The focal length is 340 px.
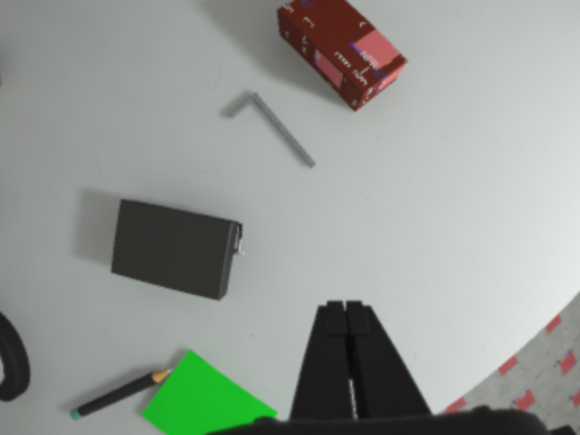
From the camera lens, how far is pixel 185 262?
0.205 meters

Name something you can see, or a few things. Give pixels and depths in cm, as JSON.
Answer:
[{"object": "pencil", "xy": [118, 394], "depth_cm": 22.1}, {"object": "bolt", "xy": [239, 241], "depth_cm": 22.1}, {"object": "tile", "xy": [201, 402], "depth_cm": 22.3}, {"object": "box", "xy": [174, 249], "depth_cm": 20.5}, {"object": "hex key", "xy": [276, 123], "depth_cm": 22.1}]

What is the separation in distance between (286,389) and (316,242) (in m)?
0.108

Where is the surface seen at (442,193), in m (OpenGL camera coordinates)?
(0.104, 0.017, -0.221)

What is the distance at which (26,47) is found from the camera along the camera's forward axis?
23.4cm

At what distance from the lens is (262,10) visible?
226 millimetres

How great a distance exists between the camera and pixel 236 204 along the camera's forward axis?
0.226m

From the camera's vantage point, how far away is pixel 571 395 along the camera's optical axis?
2.748ft

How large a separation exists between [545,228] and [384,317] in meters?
0.149

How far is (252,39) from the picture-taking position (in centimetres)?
22.6

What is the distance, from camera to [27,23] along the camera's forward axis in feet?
0.769

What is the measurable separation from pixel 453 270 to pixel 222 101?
0.200 meters

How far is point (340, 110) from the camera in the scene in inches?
8.81

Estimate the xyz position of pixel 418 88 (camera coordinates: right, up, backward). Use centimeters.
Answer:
(8.9, 9.3, -22.2)

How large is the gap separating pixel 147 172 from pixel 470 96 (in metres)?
0.241
